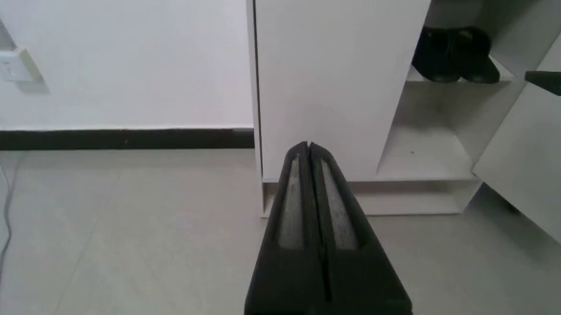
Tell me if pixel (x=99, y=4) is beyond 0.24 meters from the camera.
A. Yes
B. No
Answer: A
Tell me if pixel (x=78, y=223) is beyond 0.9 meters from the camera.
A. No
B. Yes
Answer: A
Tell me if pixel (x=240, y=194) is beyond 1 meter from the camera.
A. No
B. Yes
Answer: A
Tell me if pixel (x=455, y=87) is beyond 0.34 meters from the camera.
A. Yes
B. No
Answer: A
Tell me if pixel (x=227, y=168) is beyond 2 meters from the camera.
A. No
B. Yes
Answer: A
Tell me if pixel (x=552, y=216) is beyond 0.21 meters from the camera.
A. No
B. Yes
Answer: B
